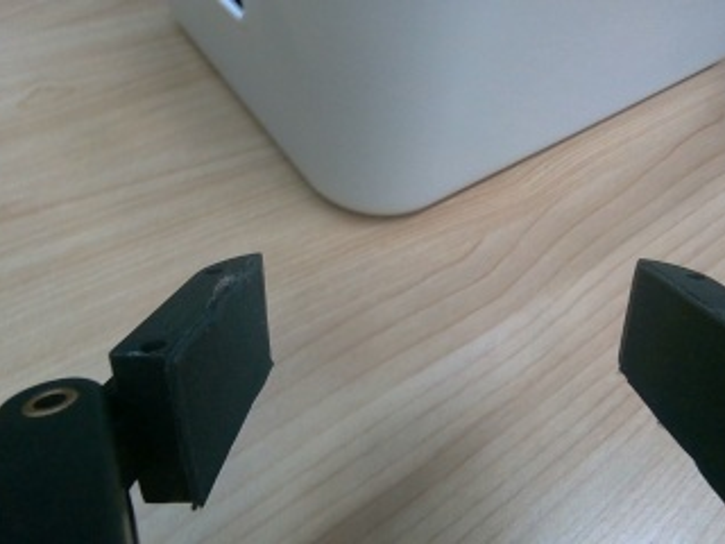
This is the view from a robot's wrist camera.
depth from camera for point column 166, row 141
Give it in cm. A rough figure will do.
20 cm
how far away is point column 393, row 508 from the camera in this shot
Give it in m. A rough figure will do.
0.13 m
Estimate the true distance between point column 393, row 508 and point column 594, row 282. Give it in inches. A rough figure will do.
4 in
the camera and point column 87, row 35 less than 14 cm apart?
No
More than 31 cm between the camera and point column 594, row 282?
No
